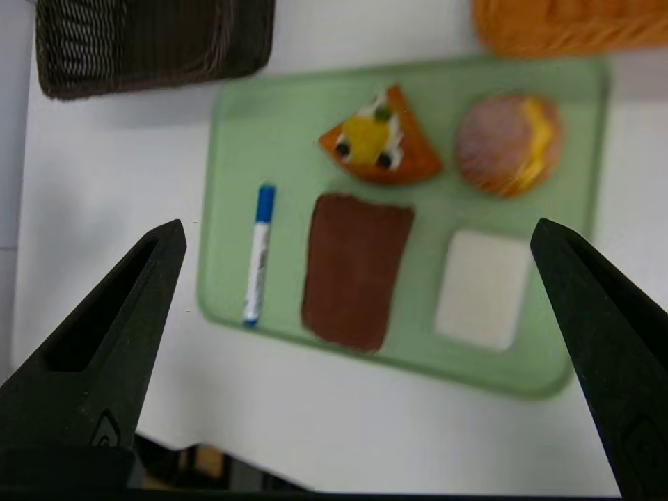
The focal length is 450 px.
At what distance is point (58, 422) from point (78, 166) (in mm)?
688

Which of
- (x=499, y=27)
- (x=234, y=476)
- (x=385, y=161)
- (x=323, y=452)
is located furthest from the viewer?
(x=234, y=476)

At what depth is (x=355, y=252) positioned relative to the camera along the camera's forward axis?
35.8 cm

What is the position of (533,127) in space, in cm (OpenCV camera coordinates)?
(13.6, -8.4, 31.3)

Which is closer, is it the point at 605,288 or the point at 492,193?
the point at 605,288

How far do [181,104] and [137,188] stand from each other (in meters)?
0.125

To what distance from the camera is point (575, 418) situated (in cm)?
33.8

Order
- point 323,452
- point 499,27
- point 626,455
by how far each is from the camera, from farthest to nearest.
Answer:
point 323,452 → point 499,27 → point 626,455

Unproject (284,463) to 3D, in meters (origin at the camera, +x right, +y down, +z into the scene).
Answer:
(-0.051, 0.218, 0.459)

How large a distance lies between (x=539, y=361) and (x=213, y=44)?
37.1 centimetres

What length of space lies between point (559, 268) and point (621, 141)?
287mm

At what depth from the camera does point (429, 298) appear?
0.391 meters

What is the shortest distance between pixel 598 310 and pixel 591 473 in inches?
12.49

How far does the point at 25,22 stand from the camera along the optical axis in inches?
27.57

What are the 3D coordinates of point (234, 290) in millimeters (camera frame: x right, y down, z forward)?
(-109, 44, 493)

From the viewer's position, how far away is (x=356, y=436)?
0.421 m

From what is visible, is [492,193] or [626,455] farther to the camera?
[492,193]

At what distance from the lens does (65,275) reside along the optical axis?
65.2cm

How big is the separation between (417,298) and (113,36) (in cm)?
51.1

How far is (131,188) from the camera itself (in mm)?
587

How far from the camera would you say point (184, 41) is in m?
0.530

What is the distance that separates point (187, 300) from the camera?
53.1 centimetres

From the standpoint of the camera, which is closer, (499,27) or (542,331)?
(499,27)
